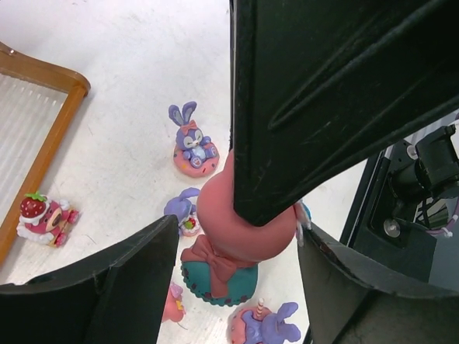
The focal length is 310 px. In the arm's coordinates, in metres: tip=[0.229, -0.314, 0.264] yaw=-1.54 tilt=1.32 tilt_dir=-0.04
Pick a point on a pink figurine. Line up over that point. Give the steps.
Pink figurine: pixel (45, 219)
Spot straight below the gripper: (236, 224)
Error right in the image ≈ -0.152 m
Error up in the image ≈ 0.050 m
Image right, in the arm's axes = (cos(yaw), sin(yaw)) = (cos(-1.54), sin(-1.54)) = (0.031, -1.000)
Image up, in the arm's axes = (-sin(yaw), cos(yaw)) = (1.000, 0.031)
Move = error right × image right + error up × image up = -0.152 × (0.031, -1.000) + 0.050 × (1.000, 0.031) = (0.045, 0.154) m
Target = tip + move = (0.229, -0.314) + (0.045, 0.154) = (0.274, -0.160) m
Distance to move = √(0.045² + 0.154²) = 0.160 m
Lined up already (within 0.02 m)? 0.160 ≥ 0.02, so no
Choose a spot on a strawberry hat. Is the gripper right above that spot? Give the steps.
Strawberry hat: pixel (35, 205)
Spot straight below the gripper: (236, 224)
Error right in the image ≈ -0.156 m
Error up in the image ≈ 0.056 m
Image right, in the arm's axes = (cos(yaw), sin(yaw)) = (cos(-1.54), sin(-1.54)) = (0.031, -1.000)
Image up, in the arm's axes = (-sin(yaw), cos(yaw)) = (1.000, 0.031)
Move = error right × image right + error up × image up = -0.156 × (0.031, -1.000) + 0.056 × (1.000, 0.031) = (0.051, 0.158) m
Target = tip + move = (0.229, -0.314) + (0.051, 0.158) = (0.280, -0.156) m
Distance to move = √(0.051² + 0.158²) = 0.166 m
Lined up (within 0.02 m)? 0.166 ≥ 0.02, so no
